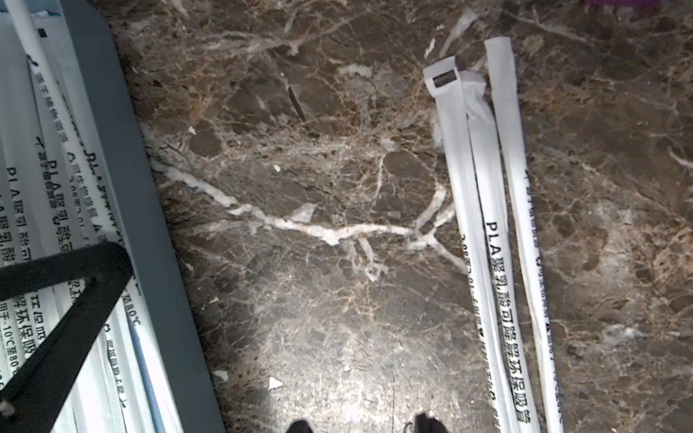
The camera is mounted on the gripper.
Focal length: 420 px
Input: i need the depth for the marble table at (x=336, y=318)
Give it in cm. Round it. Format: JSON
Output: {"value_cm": 21}
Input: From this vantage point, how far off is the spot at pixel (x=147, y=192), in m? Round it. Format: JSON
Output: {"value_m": 0.20}
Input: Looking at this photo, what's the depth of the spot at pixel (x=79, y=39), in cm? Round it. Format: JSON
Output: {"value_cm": 17}
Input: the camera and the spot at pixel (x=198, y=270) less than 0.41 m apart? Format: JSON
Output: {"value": true}
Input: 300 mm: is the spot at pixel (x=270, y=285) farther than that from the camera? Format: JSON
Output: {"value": false}
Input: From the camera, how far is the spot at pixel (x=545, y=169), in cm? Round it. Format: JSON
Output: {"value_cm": 19}
